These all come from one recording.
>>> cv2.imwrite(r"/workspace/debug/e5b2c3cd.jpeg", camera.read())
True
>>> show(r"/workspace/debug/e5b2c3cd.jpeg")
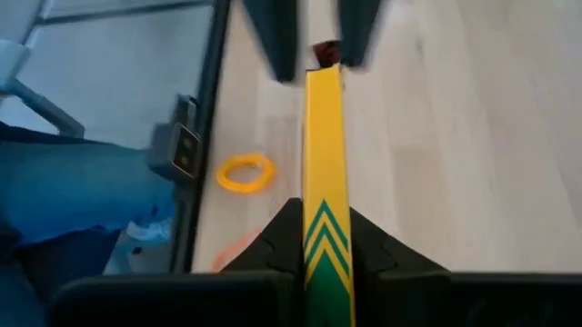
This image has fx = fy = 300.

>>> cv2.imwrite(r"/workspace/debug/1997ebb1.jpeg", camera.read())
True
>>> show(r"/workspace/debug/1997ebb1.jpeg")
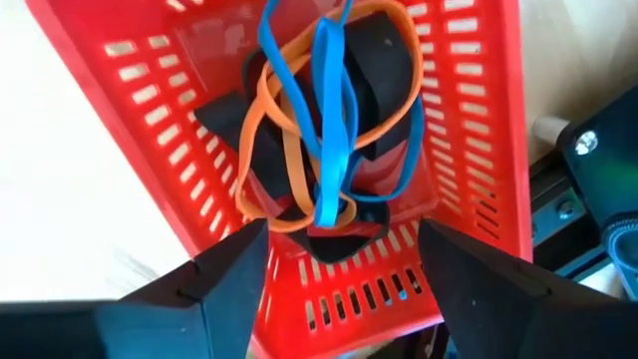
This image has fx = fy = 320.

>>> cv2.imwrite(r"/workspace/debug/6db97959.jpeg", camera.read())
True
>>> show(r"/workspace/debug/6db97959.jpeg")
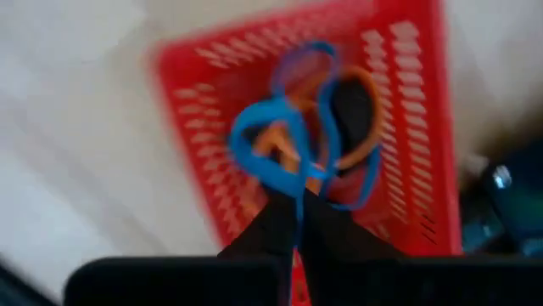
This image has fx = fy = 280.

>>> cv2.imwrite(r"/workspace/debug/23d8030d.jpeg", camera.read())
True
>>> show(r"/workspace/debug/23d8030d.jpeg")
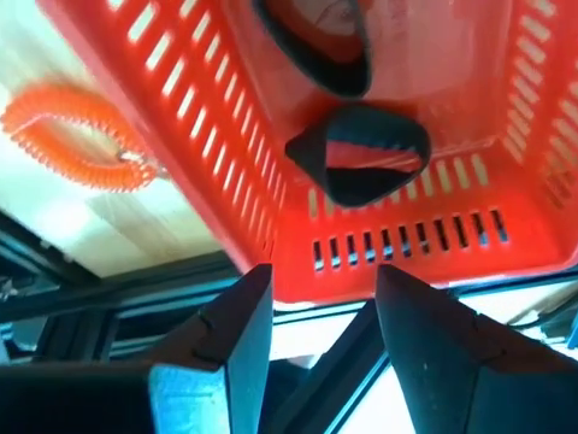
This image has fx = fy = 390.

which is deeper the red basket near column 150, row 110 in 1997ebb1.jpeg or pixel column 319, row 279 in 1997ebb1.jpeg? pixel column 319, row 279 in 1997ebb1.jpeg
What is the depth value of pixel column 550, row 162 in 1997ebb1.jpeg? 6.4 in
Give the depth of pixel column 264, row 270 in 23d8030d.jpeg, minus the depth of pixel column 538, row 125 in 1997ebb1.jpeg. -2.4 in
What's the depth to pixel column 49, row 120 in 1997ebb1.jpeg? 5.4 in
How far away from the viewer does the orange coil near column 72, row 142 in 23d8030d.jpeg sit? 6.4 in
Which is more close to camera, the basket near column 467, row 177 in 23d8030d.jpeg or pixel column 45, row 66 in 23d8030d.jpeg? pixel column 45, row 66 in 23d8030d.jpeg
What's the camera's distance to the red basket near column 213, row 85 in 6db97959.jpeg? 6.2 in
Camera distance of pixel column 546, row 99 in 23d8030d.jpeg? 4.6 in
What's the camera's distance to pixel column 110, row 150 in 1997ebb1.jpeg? 5.7 in
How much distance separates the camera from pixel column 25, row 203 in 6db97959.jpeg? 7.0 in
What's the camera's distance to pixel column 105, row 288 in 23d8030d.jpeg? 9.8 in
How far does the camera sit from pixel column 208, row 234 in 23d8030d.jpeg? 8.4 in
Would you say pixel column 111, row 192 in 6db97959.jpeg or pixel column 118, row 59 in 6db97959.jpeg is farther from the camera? pixel column 111, row 192 in 6db97959.jpeg
